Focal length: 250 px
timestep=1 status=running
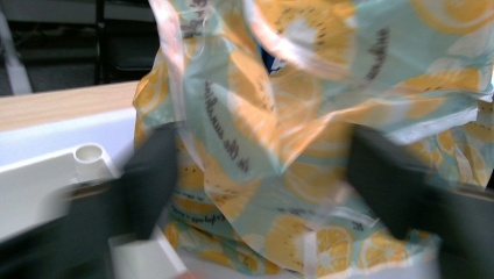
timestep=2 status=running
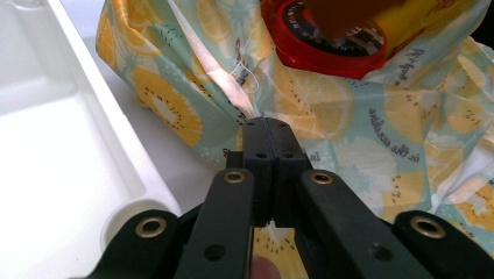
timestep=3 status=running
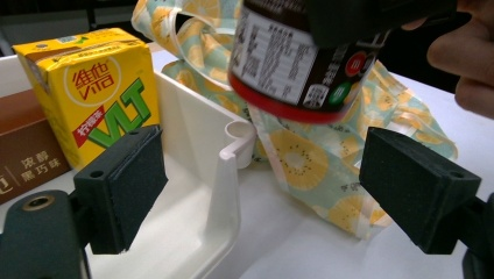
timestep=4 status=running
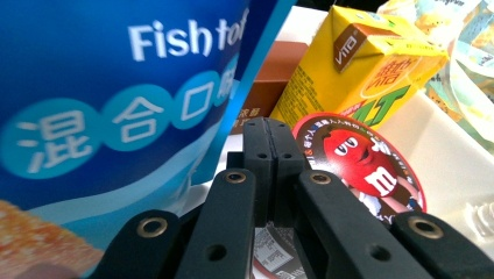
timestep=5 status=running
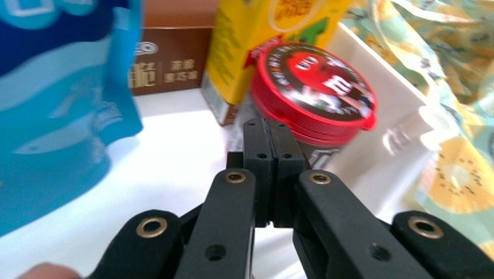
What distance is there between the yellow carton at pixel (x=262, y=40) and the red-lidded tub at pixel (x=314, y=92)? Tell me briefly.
~5.2 cm
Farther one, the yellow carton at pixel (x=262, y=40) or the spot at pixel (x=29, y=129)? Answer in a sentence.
That's the yellow carton at pixel (x=262, y=40).
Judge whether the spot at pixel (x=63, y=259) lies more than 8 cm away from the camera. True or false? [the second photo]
True
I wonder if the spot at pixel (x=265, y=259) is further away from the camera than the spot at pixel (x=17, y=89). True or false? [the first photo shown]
False
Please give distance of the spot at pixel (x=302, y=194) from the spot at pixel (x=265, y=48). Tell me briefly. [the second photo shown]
About 6.9 cm, straight-line.
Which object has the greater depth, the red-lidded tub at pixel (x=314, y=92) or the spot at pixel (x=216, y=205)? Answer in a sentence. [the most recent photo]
The farther one is the red-lidded tub at pixel (x=314, y=92).
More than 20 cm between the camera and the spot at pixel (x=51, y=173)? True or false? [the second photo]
False
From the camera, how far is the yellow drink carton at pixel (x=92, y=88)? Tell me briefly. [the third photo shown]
About 15.3 cm.
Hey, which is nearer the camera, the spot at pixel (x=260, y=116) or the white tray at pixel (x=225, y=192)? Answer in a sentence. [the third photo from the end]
The nearer one is the white tray at pixel (x=225, y=192).
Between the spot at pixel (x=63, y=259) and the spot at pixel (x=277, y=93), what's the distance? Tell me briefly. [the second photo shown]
~12.8 cm
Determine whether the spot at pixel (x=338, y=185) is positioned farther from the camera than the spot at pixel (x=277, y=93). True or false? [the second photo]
False
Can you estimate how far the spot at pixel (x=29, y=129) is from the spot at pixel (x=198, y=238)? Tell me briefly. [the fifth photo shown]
Approximately 7.5 cm.
